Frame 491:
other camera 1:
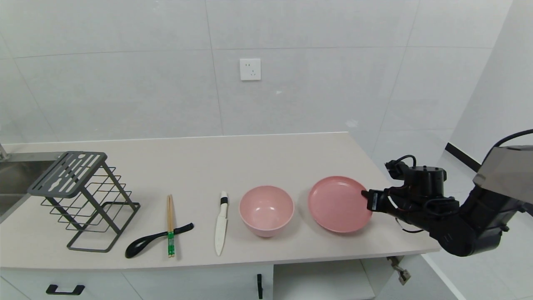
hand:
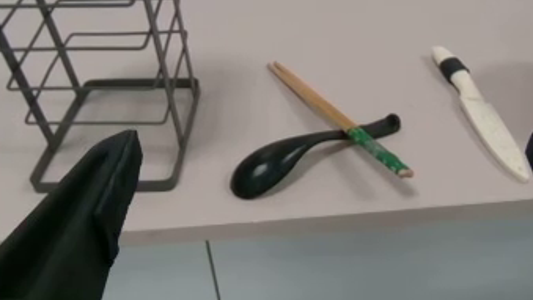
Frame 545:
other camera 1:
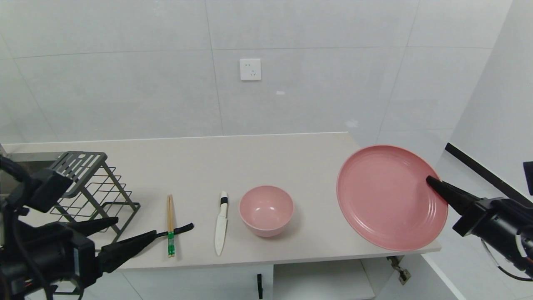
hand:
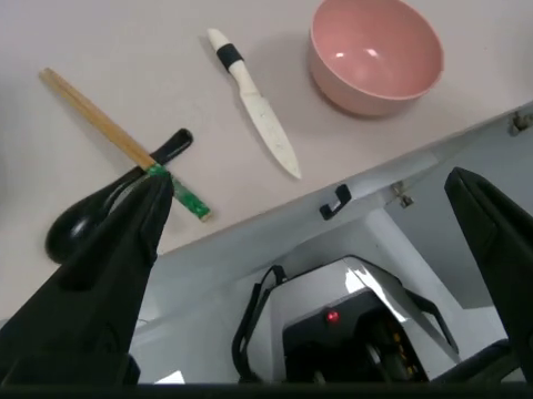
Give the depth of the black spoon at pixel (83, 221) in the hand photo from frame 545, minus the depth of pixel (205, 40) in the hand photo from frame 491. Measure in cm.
-30.0 centimetres
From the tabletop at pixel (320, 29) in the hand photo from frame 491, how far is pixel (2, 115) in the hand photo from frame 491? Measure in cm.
35.3 centimetres
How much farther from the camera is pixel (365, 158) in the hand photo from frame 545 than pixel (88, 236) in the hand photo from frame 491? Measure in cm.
30.5 centimetres
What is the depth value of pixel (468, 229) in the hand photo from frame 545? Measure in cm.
11.1 centimetres
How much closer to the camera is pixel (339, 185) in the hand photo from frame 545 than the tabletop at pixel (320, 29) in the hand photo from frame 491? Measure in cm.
22.4 centimetres
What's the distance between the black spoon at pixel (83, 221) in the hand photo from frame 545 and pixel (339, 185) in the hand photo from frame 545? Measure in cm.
25.2 centimetres
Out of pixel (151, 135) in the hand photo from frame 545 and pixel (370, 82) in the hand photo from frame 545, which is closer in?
Pixel (151, 135) in the hand photo from frame 545
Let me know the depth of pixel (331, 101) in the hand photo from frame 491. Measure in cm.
50.2 centimetres
